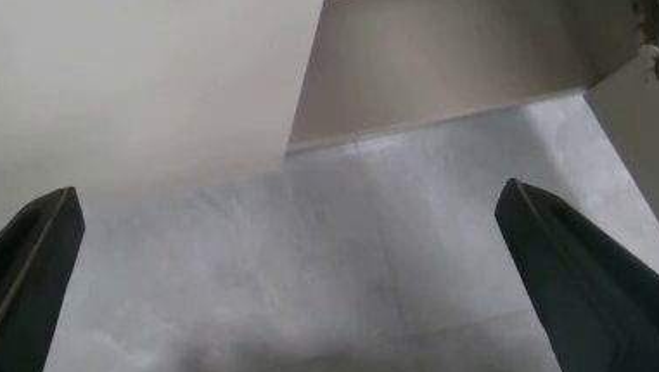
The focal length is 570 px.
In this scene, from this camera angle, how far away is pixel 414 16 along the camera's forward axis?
666mm

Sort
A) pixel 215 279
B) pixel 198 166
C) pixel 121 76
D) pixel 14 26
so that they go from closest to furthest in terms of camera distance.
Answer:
pixel 14 26
pixel 121 76
pixel 198 166
pixel 215 279

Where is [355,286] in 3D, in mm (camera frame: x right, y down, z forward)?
(31, 128, 720)

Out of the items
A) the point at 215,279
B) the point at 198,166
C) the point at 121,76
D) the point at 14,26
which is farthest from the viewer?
the point at 215,279

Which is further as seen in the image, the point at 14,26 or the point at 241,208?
the point at 241,208

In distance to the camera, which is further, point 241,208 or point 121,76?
point 241,208

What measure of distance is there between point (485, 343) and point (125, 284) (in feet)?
1.507

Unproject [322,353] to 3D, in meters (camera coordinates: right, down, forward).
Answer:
(-0.010, 0.209, 0.691)

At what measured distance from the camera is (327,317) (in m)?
0.704

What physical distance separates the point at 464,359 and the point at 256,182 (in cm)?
34.4

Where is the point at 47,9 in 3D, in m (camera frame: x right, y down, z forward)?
(-0.123, -0.077, 0.236)

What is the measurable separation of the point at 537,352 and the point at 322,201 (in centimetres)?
33.2

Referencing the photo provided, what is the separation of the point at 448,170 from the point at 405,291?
172mm

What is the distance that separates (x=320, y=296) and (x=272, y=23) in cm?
45.8

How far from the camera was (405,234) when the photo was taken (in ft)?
2.451

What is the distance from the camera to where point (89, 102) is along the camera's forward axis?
0.333 metres

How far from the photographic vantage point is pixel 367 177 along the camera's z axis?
757mm

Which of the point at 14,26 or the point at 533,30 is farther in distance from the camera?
the point at 533,30

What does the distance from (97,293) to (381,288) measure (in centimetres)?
35.8

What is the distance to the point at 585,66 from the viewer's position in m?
0.683

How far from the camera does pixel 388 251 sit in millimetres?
738

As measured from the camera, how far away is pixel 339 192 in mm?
746

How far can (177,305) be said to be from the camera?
0.677 metres
